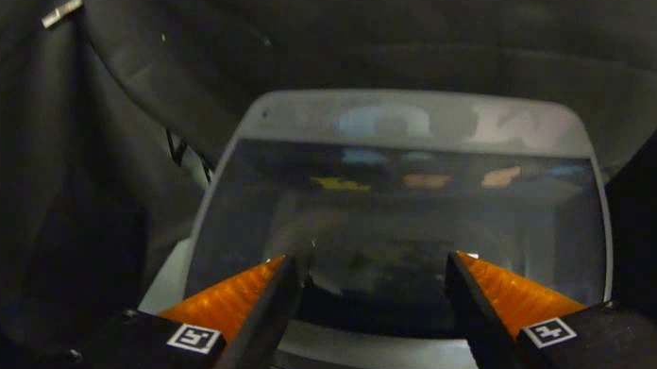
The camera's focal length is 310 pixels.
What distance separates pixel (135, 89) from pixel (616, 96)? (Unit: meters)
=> 1.184
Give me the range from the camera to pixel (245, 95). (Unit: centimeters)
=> 68.6
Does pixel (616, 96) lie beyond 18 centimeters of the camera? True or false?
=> true
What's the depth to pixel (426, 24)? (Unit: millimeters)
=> 446
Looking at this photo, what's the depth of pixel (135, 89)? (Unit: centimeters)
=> 64.2
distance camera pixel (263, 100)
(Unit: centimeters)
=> 31.4
